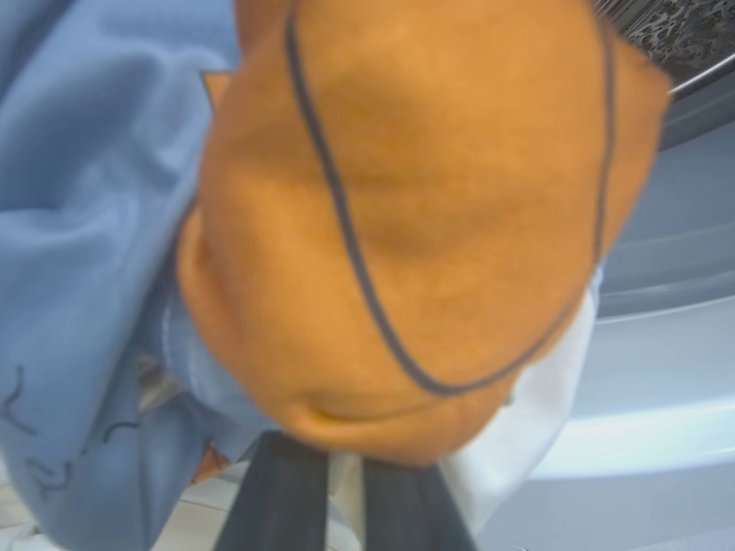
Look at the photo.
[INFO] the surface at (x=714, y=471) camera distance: 13.7 cm
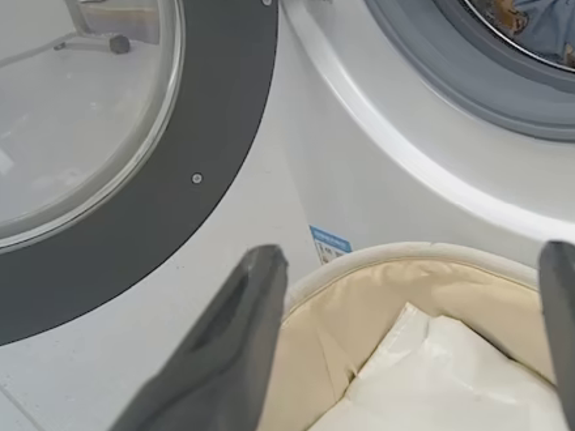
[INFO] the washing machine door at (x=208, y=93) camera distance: 49.8 cm
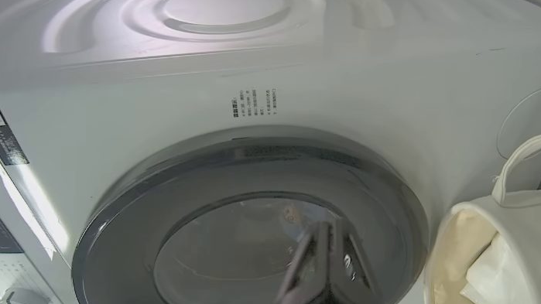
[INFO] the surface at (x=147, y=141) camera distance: 42.3 cm
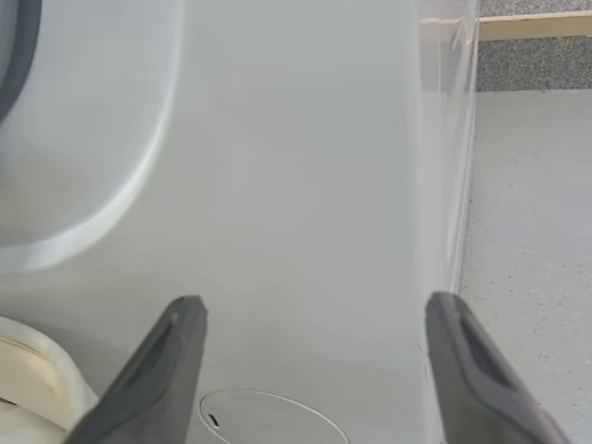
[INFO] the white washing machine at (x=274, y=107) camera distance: 20.3 cm
